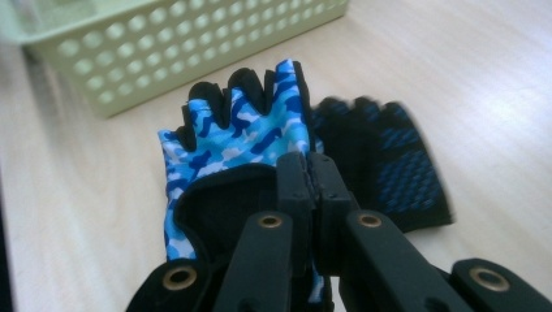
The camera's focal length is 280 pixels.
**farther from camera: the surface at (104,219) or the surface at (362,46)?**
the surface at (362,46)

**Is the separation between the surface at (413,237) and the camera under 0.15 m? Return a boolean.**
false

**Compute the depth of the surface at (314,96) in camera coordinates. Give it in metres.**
about 0.249 m

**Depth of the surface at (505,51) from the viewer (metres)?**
about 0.279 m

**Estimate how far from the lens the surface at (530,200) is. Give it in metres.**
about 0.199 m

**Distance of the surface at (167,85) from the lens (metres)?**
about 0.246 m

